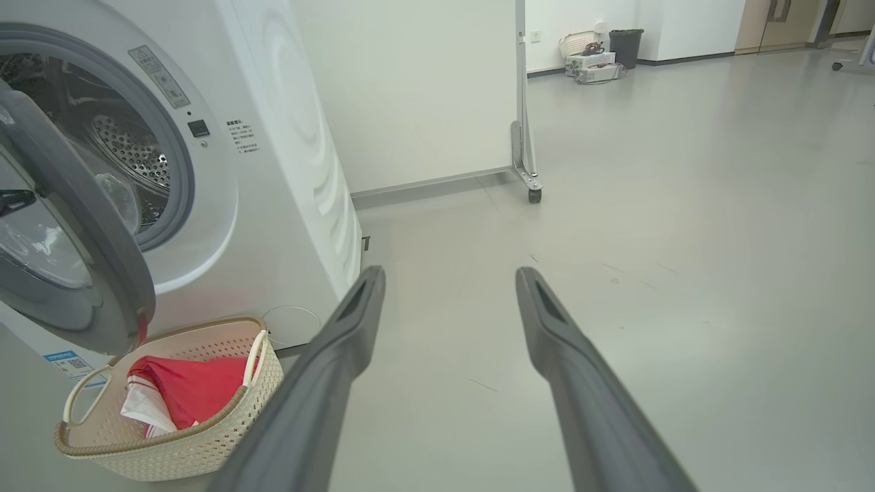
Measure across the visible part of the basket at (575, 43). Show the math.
Physical size ≈ 28.5 cm
Edge pixels: (560, 49), (594, 37)
Size in the image = √((594 − 560)² + (49 − 37)²) = 36 px
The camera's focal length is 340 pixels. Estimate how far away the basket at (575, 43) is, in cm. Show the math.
Depth = focal length × physical size / size in the image = 340 × 28.5 / 36 = 269.2 cm
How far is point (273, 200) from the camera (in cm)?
50.6
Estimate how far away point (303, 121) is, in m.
0.654
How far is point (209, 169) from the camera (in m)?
0.480
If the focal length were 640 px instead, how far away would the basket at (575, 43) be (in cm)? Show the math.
Depth = focal length × physical size / size in the image = 640 × 28.5 / 36 = 506.7 cm
